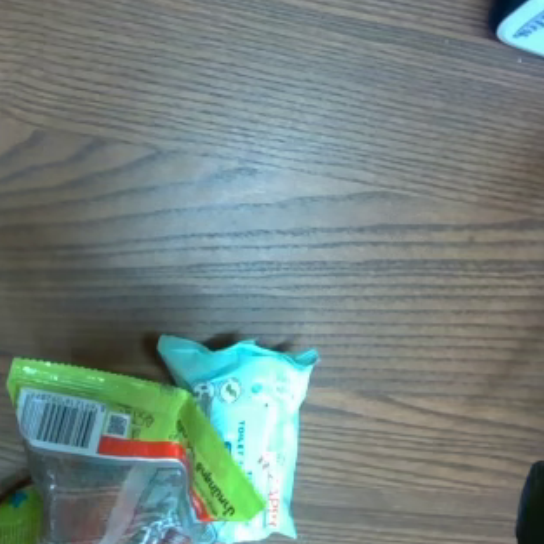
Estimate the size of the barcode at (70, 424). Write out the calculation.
Real size ≈ 3.5 cm
Endpoints: (20, 416), (100, 429)
Size in the image = √((100 − 20)² + (429 − 416)²) = 81 px
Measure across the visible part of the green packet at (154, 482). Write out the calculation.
Real size ≈ 9.5 cm
Endpoints: (33, 482), (249, 482)
Size in the image = 249 − 33 = 216 px
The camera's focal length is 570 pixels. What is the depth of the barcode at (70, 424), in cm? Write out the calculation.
Distance from the camera = focal length × real size ÷ size in the image = 570 × 3.5 ÷ 81 = 24.6 cm
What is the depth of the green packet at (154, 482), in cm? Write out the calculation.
Distance from the camera = focal length × real size ÷ size in the image = 570 × 9.5 ÷ 216 = 25.1 cm
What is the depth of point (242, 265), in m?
0.321
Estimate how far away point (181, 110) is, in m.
0.307
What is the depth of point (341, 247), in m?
0.328
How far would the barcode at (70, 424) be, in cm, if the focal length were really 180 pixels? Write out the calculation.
Distance from the camera = focal length × real size ÷ size in the image = 180 × 3.5 ÷ 81 = 7.8 cm
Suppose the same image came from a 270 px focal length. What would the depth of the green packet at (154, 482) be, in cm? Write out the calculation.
Distance from the camera = focal length × real size ÷ size in the image = 270 × 9.5 ÷ 216 = 11.9 cm
